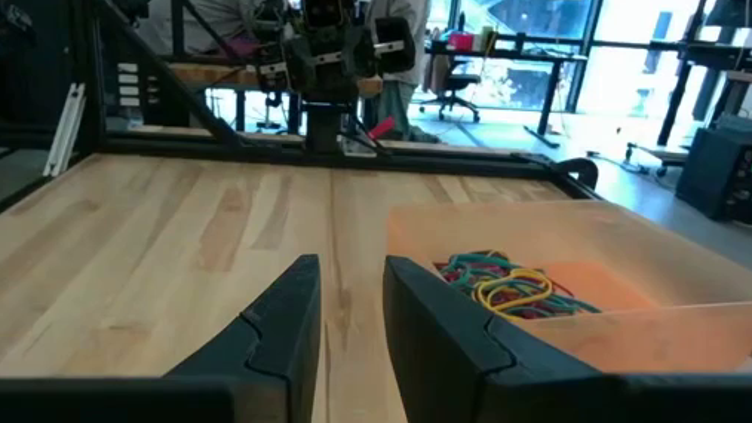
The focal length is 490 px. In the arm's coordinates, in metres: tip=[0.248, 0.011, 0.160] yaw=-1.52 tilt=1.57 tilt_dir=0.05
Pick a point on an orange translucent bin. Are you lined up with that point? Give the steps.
Orange translucent bin: pixel (691, 309)
Going straight down, the gripper lands: below the image
Gap right in the image ≈ 0.238 m
Gap up in the image ≈ 0.170 m
Image right, in the arm's axes = (cos(yaw), sin(yaw)) = (cos(-1.52), sin(-1.52)) = (0.051, -0.999)
Image up, in the arm's axes = (-sin(yaw), cos(yaw)) = (0.999, 0.051)
Move = gap right × image right + gap up × image up = 0.238 × (0.051, -0.999) + 0.170 × (0.999, 0.051) = (0.182, -0.229) m
New position = tip + move = (0.248, 0.011) + (0.182, -0.229) = (0.430, -0.218) m
Distance to move = √(0.182² + (-0.229)²) = 0.293 m
Lined up (within 0.02 m)? 0.293 ≥ 0.02, so no
